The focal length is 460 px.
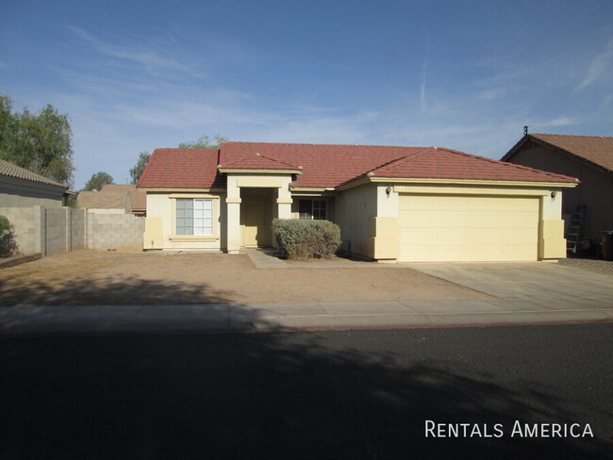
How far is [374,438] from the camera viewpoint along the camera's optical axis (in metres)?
3.75

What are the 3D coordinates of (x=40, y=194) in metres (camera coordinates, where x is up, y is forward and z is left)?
(2.13, 27.89, 16.02)

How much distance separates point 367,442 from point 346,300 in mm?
5801

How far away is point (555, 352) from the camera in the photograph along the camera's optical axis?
20.6 feet

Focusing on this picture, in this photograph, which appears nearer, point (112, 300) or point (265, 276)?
point (112, 300)

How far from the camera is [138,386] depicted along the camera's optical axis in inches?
189

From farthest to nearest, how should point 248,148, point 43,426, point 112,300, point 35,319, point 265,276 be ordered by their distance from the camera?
point 248,148, point 265,276, point 112,300, point 35,319, point 43,426

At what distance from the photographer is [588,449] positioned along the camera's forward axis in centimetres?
366

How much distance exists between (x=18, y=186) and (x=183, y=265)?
1573 cm

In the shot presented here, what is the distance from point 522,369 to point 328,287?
225 inches

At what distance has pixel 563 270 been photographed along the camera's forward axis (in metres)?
14.7

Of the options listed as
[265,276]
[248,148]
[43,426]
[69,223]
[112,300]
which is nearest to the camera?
[43,426]

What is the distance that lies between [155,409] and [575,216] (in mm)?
21844

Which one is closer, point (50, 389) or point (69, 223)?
point (50, 389)

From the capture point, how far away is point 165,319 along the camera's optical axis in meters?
7.59

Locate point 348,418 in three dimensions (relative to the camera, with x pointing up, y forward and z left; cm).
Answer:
(-167, 412, -37)

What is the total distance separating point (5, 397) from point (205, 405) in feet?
6.37

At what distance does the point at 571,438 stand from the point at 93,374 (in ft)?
15.5

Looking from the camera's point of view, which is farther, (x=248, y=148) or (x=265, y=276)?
(x=248, y=148)

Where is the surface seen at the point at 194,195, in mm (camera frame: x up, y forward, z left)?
(1500, 20219, 4871)

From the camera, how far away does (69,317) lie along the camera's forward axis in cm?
761

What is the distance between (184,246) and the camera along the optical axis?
66.3 feet

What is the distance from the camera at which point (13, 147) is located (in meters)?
43.8
